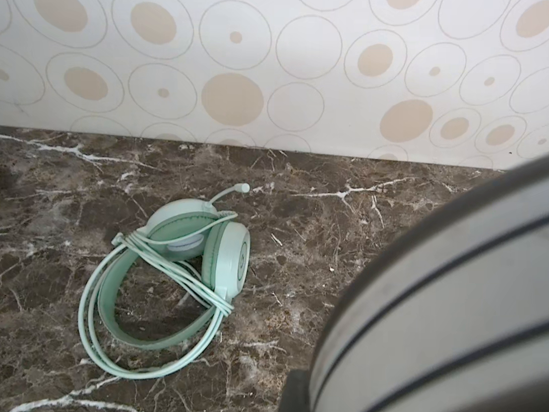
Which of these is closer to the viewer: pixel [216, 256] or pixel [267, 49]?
Pixel [216, 256]

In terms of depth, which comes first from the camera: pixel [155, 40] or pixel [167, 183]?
Pixel [155, 40]

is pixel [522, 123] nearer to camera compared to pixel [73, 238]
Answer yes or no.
No

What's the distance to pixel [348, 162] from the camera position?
68.9 cm

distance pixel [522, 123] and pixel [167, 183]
70.3 cm

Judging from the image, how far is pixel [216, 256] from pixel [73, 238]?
23.8 cm

